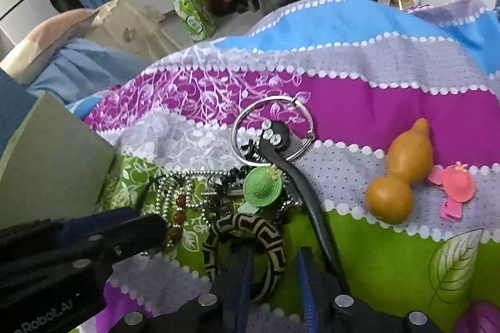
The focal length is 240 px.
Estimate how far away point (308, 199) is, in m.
0.138
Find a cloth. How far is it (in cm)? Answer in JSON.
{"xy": [393, 93], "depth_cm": 16.0}
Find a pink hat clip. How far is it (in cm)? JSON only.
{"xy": [453, 186], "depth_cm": 11.9}
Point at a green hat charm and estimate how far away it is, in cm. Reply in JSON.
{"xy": [262, 186], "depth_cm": 14.2}
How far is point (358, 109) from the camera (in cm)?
16.5
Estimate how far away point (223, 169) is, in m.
0.177
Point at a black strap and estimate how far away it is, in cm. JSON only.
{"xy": [312, 204], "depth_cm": 13.6}
